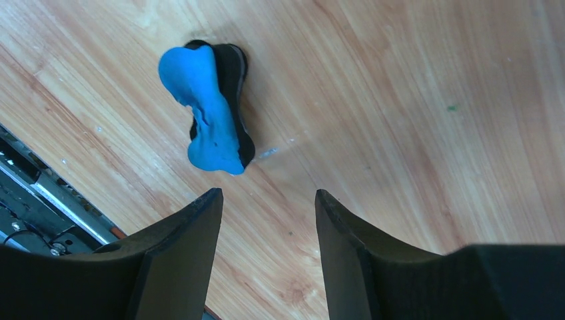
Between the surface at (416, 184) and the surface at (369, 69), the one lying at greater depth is the surface at (416, 184).
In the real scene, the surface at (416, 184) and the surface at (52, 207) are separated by 13 inches, point to point.
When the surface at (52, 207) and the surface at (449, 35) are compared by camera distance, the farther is the surface at (52, 207).
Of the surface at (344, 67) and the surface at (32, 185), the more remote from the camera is the surface at (32, 185).
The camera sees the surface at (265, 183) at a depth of 8 inches.
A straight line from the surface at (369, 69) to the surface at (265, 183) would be 4 inches long.
